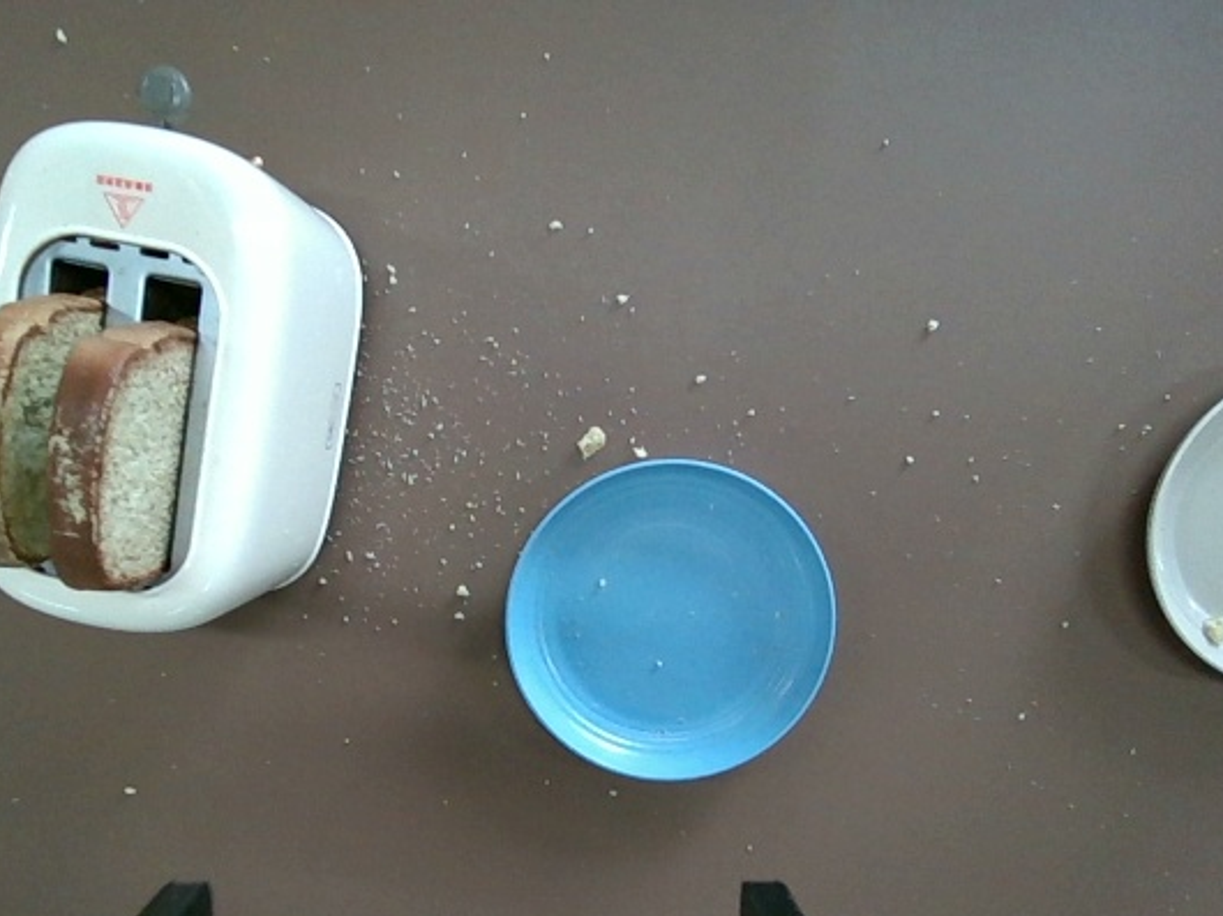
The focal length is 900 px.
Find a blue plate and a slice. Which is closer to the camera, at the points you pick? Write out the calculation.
Blue plate: at (670, 594), depth ≈ 55.2 cm
Slice: at (125, 381), depth ≈ 33.1 cm
Comparison: 33.1 < 55.2
Answer: slice
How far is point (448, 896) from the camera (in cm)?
59.6
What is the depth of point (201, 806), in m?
0.590
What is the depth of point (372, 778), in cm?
58.4
